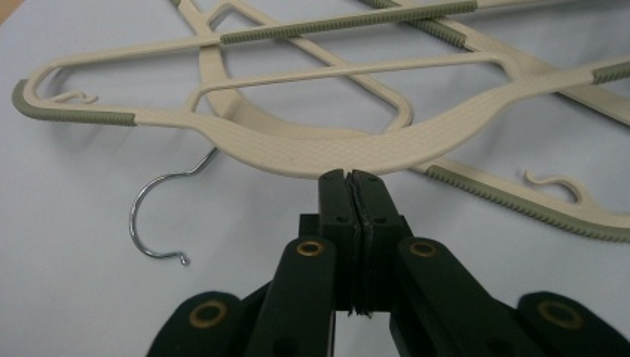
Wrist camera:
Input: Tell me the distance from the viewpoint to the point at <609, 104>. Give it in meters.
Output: It's 0.155 m away.
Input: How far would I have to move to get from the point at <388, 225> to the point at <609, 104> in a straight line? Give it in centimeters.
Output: ~15.6 cm
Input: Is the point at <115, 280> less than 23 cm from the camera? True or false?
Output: True.
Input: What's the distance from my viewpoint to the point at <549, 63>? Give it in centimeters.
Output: About 16.8 cm.
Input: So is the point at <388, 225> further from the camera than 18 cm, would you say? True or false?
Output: False.
